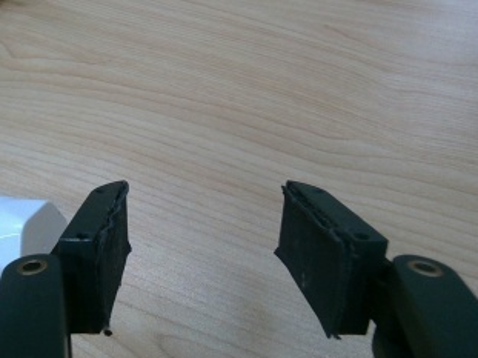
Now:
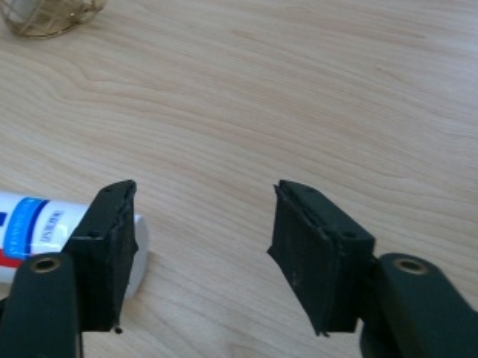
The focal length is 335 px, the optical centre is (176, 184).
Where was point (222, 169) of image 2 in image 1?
[155, 144]
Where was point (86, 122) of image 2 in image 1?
[10, 103]
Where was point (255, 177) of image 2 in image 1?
[191, 150]
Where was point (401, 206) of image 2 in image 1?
[346, 170]
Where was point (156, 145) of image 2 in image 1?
[84, 123]
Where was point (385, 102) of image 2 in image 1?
[331, 60]
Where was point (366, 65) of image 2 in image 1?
[313, 23]
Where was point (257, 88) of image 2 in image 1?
[196, 54]
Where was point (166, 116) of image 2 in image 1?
[97, 91]
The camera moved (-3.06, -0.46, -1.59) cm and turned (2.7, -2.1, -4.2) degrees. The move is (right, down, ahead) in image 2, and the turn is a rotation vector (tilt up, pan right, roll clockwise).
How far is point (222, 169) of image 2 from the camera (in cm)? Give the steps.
Match in image 1: (155, 144)
Lens distortion: small
Corrected for the turn = (155, 144) rotated by (-2.7, 2.1, 4.2) degrees = (170, 159)
Parallax in x = 170 - 222 = -52 px
Pixels from centre = 170 - 176 = -6 px
Depth = (focal length · move right - pixels from centre · move ahead) / parallax = (335 · (-3.06) - (-6) · (-1.59)) / (-52) = (-1025.1 - 9.54) / (-52) = -1034.64 / (-52) = 19.9 cm
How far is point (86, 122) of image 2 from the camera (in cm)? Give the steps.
Match in image 1: (10, 103)
Lens distortion: small
Corrected for the turn = (10, 103) rotated by (-2.7, 2.1, 4.2) degrees = (32, 110)
Parallax in x = 32 - 86 = -54 px
Pixels from centre = 32 - 176 = -144 px
Depth = (focal length · move right - pixels from centre · move ahead) / parallax = (335 · (-3.06) - (-144) · (-1.59)) / (-54) = (-1025.1 - 228.96) / (-54) = -1254.06 / (-54) = 23.2 cm
